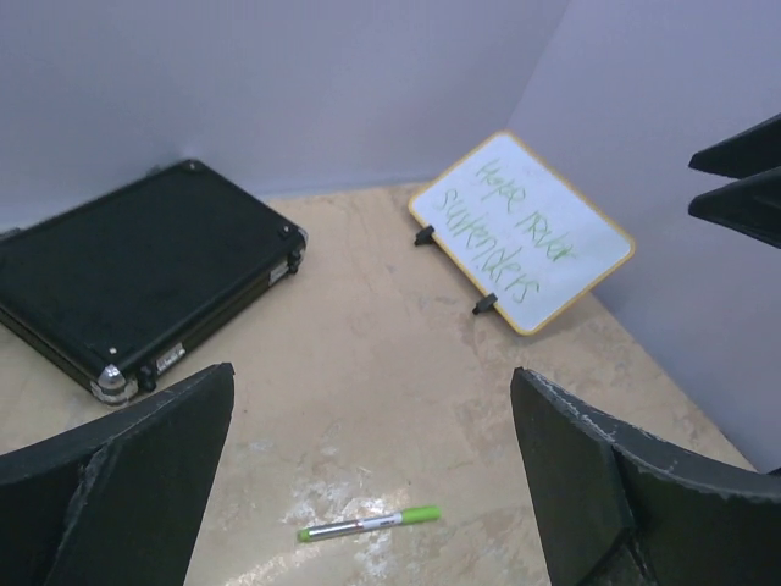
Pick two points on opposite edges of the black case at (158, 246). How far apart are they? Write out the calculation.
Actual size ≈ 29.4 cm
Edges: (36, 348), (235, 184)
Size in pixels = √((235 - 36)² + (348 - 184)²) = 258 px
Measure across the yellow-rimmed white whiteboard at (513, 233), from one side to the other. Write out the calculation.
Actual size ≈ 21.2 cm
Edges: (467, 275), (569, 184)
Size in pixels = √((569 - 467)² + (275 - 184)²) = 137 px
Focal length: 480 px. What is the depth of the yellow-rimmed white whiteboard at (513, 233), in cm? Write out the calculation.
Depth = focal length × actual size / size in pixels = 480 × 21.2 / 137 = 74.3 cm
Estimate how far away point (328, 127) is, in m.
0.727
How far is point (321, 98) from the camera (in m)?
0.681
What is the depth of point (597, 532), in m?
0.088
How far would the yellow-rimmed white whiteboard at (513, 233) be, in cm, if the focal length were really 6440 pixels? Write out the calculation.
Depth = focal length × actual size / size in pixels = 6440 × 21.2 / 137 = 996.6 cm
